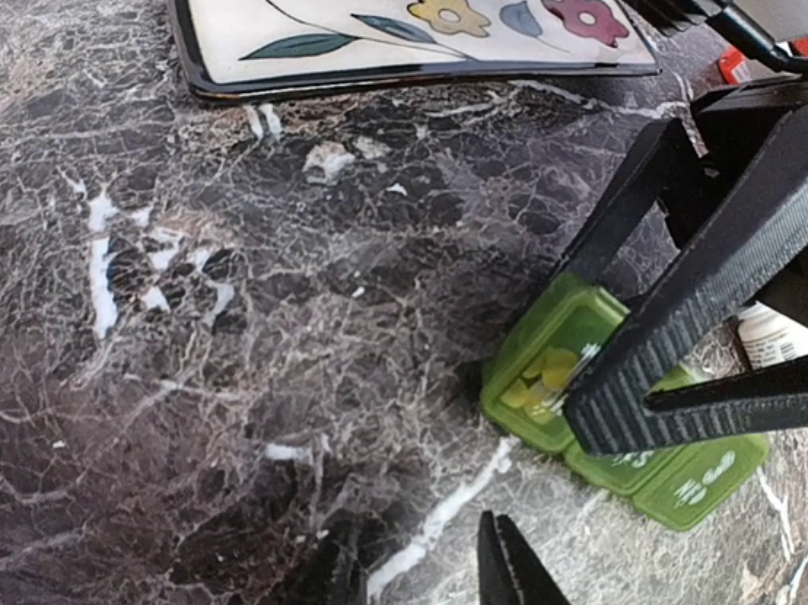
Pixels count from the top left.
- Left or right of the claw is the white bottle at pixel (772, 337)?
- Looks like right.
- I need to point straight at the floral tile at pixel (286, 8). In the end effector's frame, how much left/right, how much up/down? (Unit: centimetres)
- Move the gripper 4.5 centimetres left and 10.8 centimetres up.
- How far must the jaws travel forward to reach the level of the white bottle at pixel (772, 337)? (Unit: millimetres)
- Looks like 75 millimetres.
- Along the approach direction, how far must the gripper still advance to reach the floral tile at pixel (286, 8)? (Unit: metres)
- Still 0.108 metres.
